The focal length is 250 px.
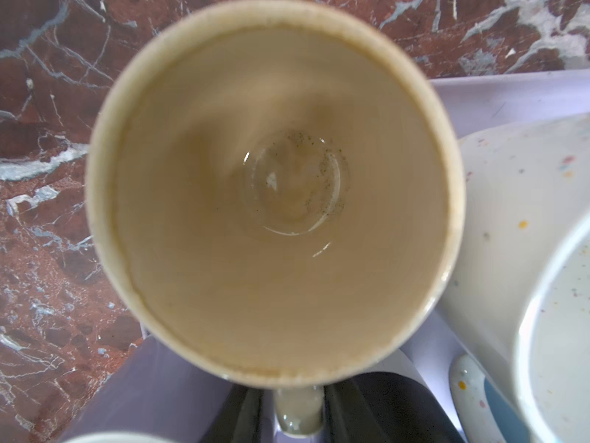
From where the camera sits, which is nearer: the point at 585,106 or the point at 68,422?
the point at 585,106

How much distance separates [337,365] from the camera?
64 mm

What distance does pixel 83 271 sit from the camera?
16.5 centimetres

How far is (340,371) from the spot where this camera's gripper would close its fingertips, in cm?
4.0

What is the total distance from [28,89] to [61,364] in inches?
6.96

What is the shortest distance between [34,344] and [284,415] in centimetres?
21.9

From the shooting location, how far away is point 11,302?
0.566 feet

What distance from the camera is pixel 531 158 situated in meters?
0.066

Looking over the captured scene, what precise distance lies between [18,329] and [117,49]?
195 mm

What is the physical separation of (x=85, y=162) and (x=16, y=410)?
205mm

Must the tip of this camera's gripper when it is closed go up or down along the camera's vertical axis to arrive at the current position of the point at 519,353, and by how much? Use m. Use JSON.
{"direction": "up", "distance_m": 0.023}

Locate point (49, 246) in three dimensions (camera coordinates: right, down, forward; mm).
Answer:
(-160, 15, 161)

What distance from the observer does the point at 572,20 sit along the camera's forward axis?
0.401 ft

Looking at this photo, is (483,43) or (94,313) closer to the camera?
(483,43)

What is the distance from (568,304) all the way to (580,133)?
0.088 meters

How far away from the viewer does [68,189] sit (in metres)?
0.152

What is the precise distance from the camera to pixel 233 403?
0.218 feet

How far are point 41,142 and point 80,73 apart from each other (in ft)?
0.151

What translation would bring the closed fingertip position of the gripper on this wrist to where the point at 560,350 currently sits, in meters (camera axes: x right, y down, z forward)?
(0.107, -0.003, 0.005)

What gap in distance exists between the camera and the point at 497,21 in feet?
0.404

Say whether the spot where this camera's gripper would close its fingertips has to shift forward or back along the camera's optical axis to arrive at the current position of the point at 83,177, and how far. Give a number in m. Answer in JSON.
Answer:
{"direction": "forward", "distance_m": 0.055}

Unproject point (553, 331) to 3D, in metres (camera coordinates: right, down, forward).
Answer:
(0.110, 0.044, 0.106)

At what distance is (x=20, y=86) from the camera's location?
13.8cm

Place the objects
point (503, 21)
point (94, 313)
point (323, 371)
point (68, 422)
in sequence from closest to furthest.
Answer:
point (323, 371)
point (503, 21)
point (94, 313)
point (68, 422)

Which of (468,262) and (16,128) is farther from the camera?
(16,128)

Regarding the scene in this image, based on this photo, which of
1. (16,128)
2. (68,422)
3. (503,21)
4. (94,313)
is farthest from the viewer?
(68,422)

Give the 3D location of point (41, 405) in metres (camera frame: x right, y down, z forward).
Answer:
(-0.199, 0.135, 0.194)
